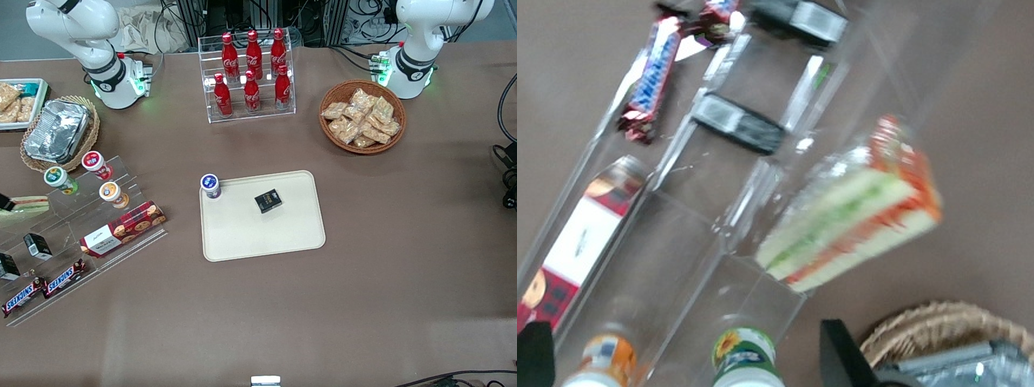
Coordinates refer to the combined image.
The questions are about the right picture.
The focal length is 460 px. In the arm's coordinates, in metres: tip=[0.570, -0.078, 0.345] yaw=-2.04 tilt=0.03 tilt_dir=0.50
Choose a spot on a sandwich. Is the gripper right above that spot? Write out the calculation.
Sandwich: at (851, 216)
Spot straight below the gripper: (721, 181)
Error right in the image ≈ 0.085 m
Error up in the image ≈ 0.009 m (as if seen from straight overhead; perspective puts the point's pixel below the landing spot)
Image right, in the arm's axes = (cos(yaw), sin(yaw)) = (cos(-2.04), sin(-2.04)) = (-0.452, -0.892)
Image up, in the arm's axes = (-sin(yaw), cos(yaw)) = (0.892, -0.452)
Move = error right * image right + error up * image up = 0.085 * (-0.452, -0.892) + 0.009 * (0.892, -0.452) = (-0.030, -0.080) m
Target = tip + move = (0.570, -0.078) + (-0.030, -0.080) = (0.540, -0.158) m
Length of the move = sqrt((-0.030)^2 + (-0.080)^2) = 0.085 m
Lined up (within 0.02 m)? 0.085 >= 0.02, so no
